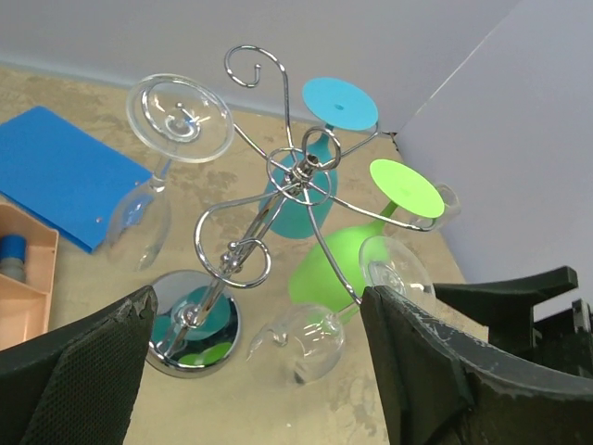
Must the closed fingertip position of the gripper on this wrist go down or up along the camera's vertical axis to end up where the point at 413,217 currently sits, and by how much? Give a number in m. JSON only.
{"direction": "up", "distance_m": 0.030}

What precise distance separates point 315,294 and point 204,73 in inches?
22.00

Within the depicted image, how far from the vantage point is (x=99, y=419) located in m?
0.102

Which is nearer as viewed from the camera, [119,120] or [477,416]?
[477,416]

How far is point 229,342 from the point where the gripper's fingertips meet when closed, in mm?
425

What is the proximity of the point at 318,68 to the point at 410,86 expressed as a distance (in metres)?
0.278

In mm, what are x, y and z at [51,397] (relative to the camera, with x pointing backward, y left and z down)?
(-81, 51, 36)

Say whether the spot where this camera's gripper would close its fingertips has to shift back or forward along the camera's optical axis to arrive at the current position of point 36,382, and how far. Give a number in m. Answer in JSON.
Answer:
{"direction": "back", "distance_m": 0.072}

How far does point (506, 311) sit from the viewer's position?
370mm

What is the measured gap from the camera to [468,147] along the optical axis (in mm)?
963

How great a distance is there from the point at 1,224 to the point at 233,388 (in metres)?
0.341

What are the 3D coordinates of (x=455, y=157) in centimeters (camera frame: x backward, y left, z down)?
(-99.7, -39.5, -16.2)

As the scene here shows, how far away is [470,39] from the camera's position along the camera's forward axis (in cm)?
92.1

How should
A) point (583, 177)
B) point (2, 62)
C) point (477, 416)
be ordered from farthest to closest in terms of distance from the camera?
point (583, 177), point (2, 62), point (477, 416)

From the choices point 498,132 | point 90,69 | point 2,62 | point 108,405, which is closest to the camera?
point 108,405

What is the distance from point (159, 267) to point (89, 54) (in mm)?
404

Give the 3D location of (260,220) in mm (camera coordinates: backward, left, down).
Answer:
(-328, 30, -2)

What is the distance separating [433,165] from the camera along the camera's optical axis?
1.051m

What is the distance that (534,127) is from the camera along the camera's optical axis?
0.835 m

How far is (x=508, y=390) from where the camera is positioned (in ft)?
0.202

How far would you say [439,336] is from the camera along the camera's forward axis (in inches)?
3.81

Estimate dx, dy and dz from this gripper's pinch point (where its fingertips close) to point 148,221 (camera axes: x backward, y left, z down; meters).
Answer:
(-0.164, 0.107, -0.027)

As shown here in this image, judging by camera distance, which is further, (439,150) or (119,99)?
(439,150)

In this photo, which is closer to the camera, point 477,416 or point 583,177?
point 477,416

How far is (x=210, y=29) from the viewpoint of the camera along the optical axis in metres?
0.705

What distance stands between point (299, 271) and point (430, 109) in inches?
31.69

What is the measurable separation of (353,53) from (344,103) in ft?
1.784
